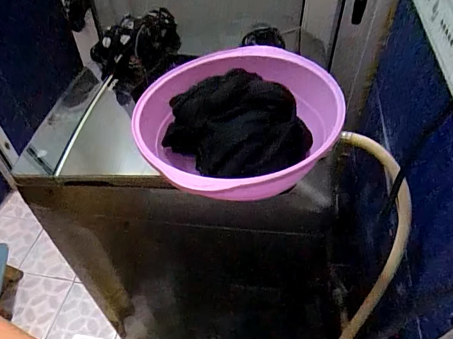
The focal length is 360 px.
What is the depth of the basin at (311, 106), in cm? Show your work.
Opposite edges: (130, 122), (344, 122)
Real span ≈ 29.5 cm
Apparent span = 344 - 130 = 214 px
Distance = focal length × real span / apparent span = 360 × 29.5 / 214 = 49.6 cm
